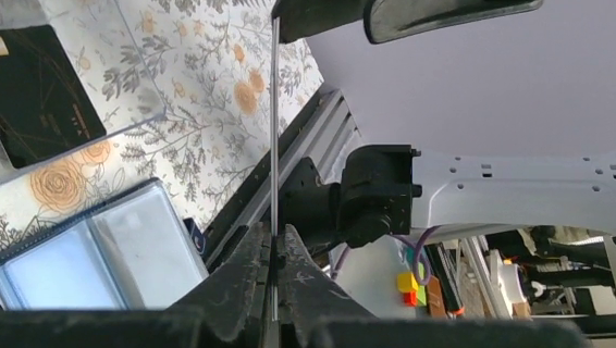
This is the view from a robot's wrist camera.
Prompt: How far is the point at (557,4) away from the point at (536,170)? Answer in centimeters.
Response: about 31.7 cm

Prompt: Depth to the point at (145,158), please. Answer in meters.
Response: about 0.370 m

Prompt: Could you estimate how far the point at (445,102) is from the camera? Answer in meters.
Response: about 0.739 m

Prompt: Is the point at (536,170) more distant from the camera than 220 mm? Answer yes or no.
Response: yes

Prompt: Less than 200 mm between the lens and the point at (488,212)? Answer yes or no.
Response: no

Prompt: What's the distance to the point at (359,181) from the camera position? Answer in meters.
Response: about 0.452 m

